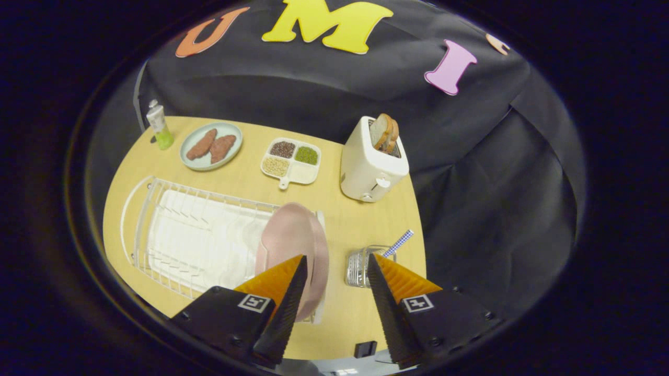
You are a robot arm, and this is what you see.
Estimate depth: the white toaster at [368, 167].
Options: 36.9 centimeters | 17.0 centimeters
36.9 centimeters
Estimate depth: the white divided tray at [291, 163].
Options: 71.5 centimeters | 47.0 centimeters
47.0 centimeters
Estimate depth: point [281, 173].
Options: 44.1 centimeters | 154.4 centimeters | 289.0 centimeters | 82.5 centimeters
44.1 centimeters
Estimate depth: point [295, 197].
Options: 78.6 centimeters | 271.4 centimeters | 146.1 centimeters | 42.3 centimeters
42.3 centimeters
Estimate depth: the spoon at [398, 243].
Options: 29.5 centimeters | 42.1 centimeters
29.5 centimeters
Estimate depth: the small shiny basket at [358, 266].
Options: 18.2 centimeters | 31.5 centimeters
31.5 centimeters
